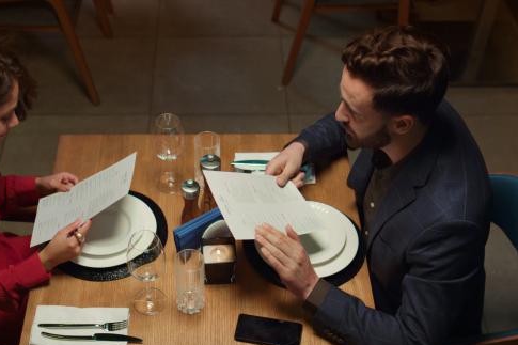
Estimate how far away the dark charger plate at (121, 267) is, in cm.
149.8
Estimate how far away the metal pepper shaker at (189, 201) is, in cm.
159.1
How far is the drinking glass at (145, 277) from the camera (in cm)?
149.6
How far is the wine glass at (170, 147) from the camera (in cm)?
173.6
